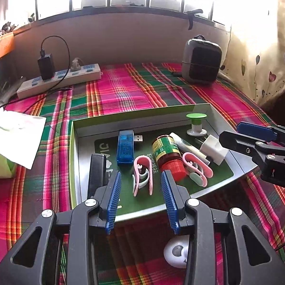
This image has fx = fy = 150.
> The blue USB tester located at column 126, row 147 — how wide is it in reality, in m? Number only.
0.022
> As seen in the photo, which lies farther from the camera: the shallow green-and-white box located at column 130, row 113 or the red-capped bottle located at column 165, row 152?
shallow green-and-white box
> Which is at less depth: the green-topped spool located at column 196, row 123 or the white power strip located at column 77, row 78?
green-topped spool
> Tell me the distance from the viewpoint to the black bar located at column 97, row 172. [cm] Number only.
15.3
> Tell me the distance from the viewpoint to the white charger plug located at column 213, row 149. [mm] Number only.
194
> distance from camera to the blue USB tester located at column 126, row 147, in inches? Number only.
7.7
